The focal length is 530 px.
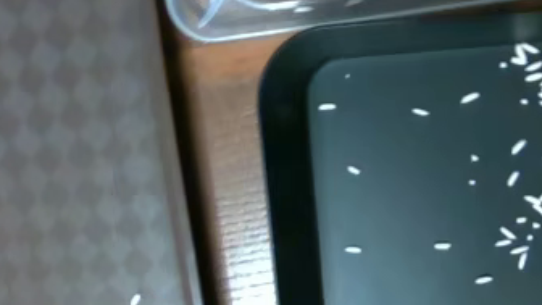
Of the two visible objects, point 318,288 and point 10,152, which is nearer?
point 318,288

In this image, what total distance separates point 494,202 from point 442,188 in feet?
0.069

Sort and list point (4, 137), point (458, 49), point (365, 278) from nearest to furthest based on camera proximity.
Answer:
point (458, 49)
point (365, 278)
point (4, 137)

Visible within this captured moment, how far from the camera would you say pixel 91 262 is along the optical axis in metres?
0.252

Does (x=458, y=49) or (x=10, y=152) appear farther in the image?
(x=10, y=152)

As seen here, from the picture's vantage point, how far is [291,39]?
0.205 metres

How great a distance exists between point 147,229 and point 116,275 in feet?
0.093

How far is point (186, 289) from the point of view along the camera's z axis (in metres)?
0.241

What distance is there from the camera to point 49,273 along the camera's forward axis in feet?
0.847

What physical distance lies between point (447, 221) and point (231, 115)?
0.100m

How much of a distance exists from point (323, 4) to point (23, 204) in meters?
0.168

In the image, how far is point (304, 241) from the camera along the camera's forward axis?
0.702 feet

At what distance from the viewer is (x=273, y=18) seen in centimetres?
21.0

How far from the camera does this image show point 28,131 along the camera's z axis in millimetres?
249

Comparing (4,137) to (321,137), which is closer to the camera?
(321,137)

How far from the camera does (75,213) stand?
25.0cm

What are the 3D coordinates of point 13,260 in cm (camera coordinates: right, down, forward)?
(-12.4, 5.3, 26.2)

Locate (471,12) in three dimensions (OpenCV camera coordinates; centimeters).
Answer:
(7.4, -5.1, 18.8)

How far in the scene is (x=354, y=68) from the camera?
20.7cm

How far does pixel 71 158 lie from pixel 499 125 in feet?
0.608

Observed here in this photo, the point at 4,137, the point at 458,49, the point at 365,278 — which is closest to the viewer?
the point at 458,49

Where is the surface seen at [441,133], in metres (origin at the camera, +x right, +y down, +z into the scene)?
(0.067, -0.008, 0.202)
